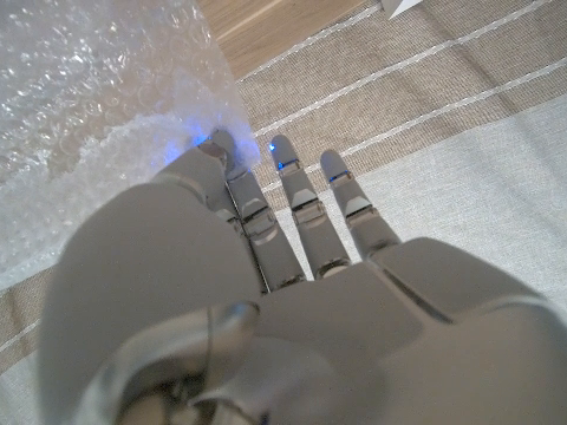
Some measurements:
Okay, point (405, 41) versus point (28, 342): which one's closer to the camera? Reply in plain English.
point (405, 41)
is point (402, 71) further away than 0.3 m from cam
Yes
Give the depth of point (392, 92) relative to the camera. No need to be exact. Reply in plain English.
0.55 m, roughly.
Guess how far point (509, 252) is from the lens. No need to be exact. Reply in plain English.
Somewhere near 0.61 m.
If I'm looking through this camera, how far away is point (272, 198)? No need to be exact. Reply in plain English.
0.59 m.
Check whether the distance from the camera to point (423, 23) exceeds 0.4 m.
Yes
